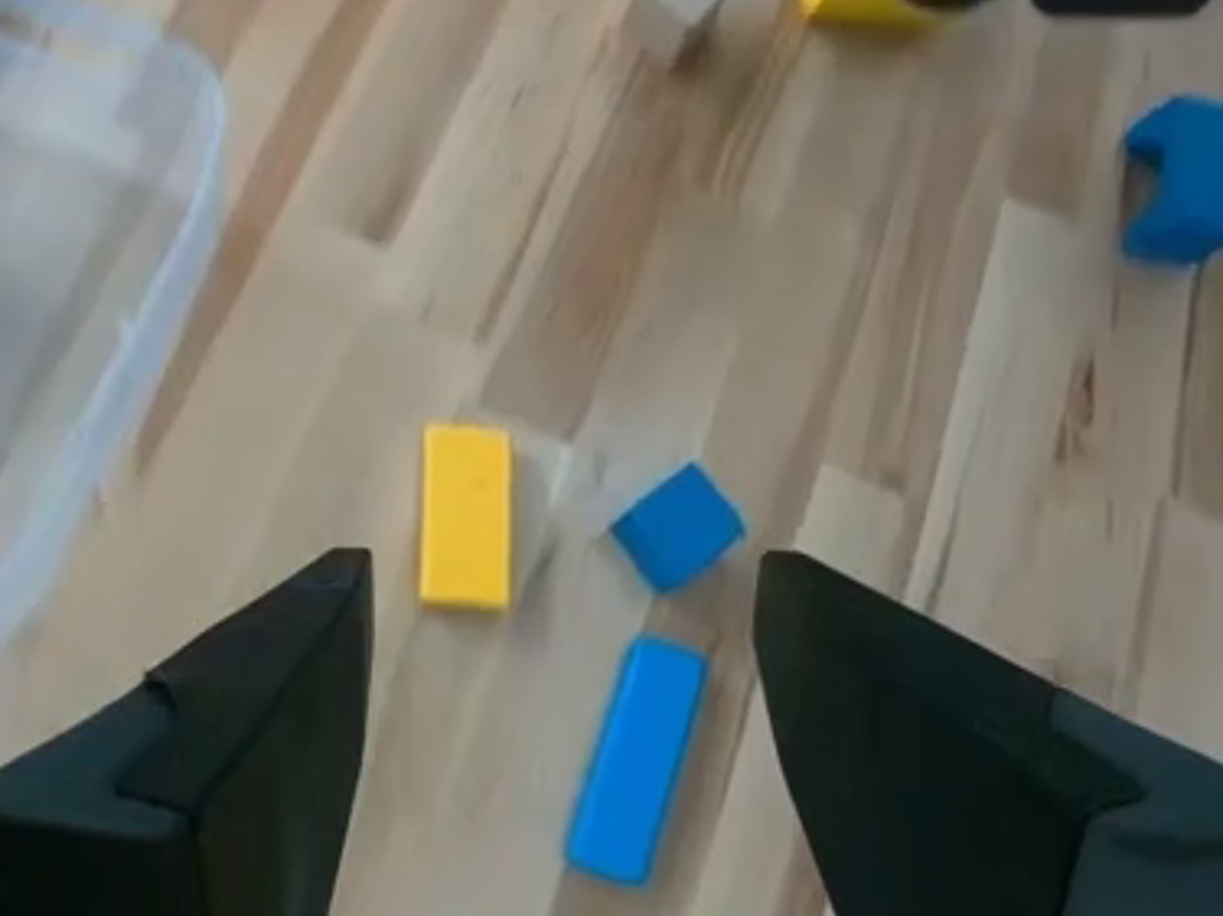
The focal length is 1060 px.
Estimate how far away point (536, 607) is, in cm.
36.4
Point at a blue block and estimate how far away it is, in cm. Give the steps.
Location: (634, 767)
Edges: (602, 874), (671, 643)
Span in the image = sqrt((671 - 602)^2 + (874 - 643)^2) = 241 px
True span: about 7.6 cm
Depth = focal length * true span / span in the image = 1060 * 7.6 / 241 = 33.4 cm
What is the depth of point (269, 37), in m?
0.413
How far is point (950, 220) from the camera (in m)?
0.433
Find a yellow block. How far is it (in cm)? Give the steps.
Location: (468, 458)
Edges: (464, 428), (464, 604)
Span in the image = 604 - 428 = 176 px
True span: about 6.0 cm
Depth = focal length * true span / span in the image = 1060 * 6.0 / 176 = 36.1 cm
